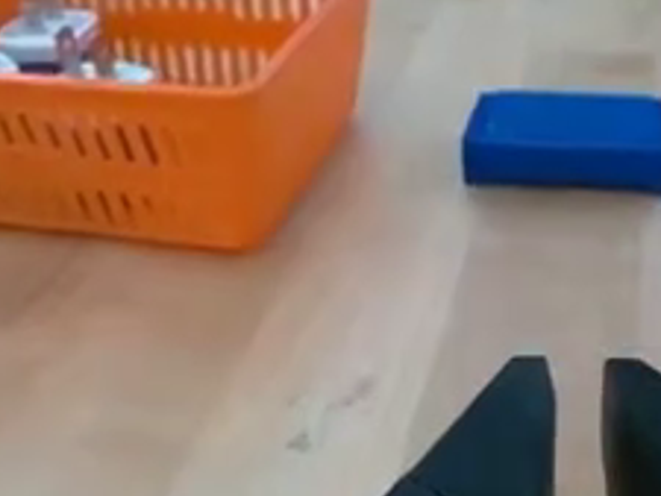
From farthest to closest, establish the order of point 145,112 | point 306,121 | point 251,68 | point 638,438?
1. point 251,68
2. point 306,121
3. point 145,112
4. point 638,438

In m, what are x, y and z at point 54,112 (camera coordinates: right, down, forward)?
(-0.068, -0.034, 0.254)

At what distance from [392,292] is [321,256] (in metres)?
0.026

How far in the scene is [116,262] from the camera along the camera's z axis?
10.88 inches

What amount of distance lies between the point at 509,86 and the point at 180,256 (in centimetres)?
13.8

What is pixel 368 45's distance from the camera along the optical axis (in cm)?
38.2

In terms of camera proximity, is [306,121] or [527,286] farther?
[306,121]

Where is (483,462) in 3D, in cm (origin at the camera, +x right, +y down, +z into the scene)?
(1.3, 1.8, 7.7)

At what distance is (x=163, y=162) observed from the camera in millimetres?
253

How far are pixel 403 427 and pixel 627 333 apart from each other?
61 mm

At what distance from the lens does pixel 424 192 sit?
28.8cm

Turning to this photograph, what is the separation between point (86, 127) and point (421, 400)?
11.1 cm

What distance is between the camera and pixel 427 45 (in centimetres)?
37.7

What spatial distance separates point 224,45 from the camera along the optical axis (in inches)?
13.42

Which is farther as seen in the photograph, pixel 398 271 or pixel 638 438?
pixel 398 271

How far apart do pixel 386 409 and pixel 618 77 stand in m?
0.180

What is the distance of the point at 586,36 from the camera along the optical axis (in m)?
0.369

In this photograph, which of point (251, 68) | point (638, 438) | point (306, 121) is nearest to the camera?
point (638, 438)

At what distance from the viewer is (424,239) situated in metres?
0.267

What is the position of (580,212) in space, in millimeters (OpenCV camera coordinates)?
(73, -10, 269)

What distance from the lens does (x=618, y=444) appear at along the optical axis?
3.66 inches

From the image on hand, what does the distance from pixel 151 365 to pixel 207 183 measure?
48mm
